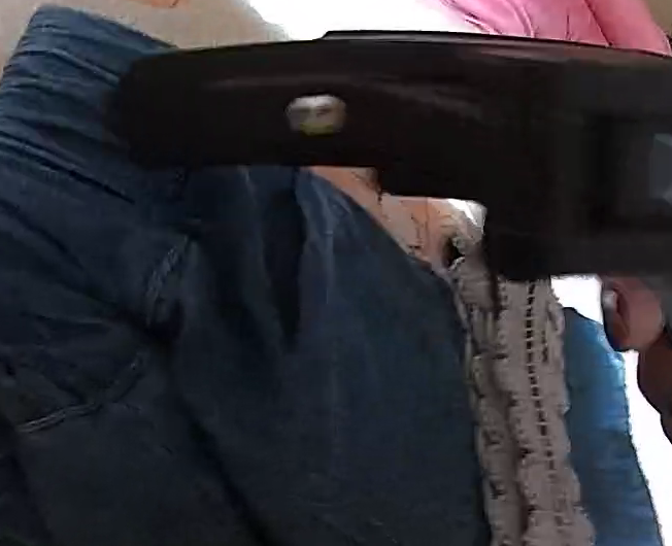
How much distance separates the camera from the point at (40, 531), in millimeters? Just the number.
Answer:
91
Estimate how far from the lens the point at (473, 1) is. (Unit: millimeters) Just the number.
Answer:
954
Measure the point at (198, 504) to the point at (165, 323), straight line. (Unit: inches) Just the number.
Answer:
1.3
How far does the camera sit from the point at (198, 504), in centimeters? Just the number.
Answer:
10.6
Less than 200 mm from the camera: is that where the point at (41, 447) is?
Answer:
yes
